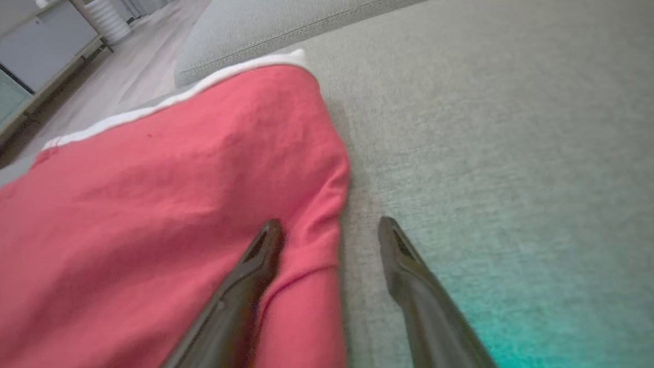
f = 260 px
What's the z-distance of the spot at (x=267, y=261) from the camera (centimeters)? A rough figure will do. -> 8 centimeters.
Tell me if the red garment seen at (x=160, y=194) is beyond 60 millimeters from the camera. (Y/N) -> Y.
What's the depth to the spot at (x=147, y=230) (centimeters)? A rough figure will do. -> 8 centimeters.
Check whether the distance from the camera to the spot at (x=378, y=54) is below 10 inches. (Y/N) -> Y.
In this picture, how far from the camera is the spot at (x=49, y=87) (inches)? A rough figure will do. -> 70 inches.
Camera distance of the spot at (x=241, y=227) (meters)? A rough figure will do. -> 0.10 meters.
